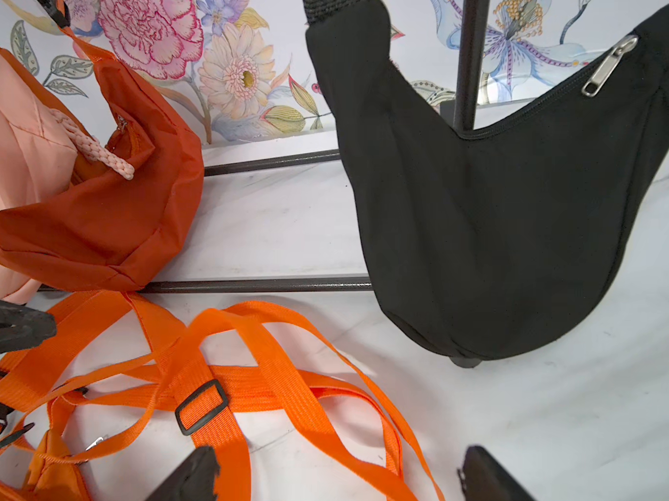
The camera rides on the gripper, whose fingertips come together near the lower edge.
Relative to the gripper, how far over to the left or right is the black bag at (493, 263)? Reply in plain English.
The sideways correction needed to align the end effector with the black bag at (493, 263) is 11.0 cm to the right.
At what distance from the camera does the orange bag at (199, 391) appear? Reply in plain English.
By my estimate, the orange bag at (199, 391) is 30.0 cm from the camera.
How far must the arm move sideways so the gripper is aligned with the orange bag at (199, 391)? Reply in plain English.
Measured sideways from the fingers, the position of the orange bag at (199, 391) is 12.8 cm to the left.
